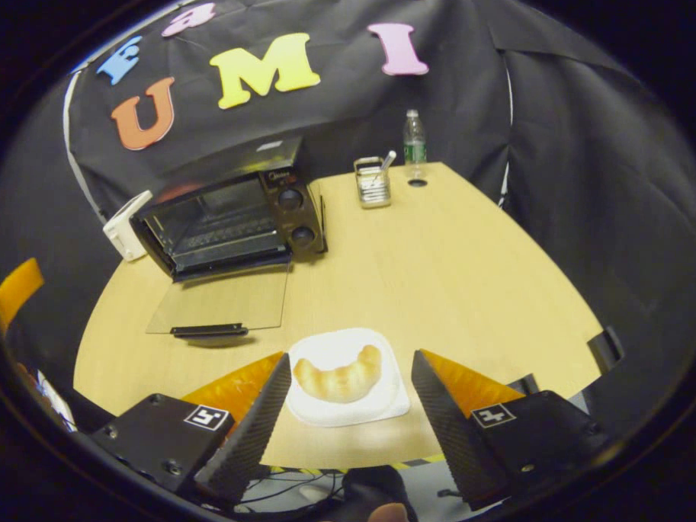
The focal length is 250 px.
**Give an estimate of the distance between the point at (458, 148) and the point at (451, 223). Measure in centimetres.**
Looks like 58.3 cm.

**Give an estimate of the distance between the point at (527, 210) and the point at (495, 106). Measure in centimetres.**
Looks like 50.8 cm.

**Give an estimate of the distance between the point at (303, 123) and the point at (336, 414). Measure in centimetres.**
Looks like 88.2 cm.

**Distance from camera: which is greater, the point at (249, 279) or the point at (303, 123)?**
The point at (303, 123), by depth.

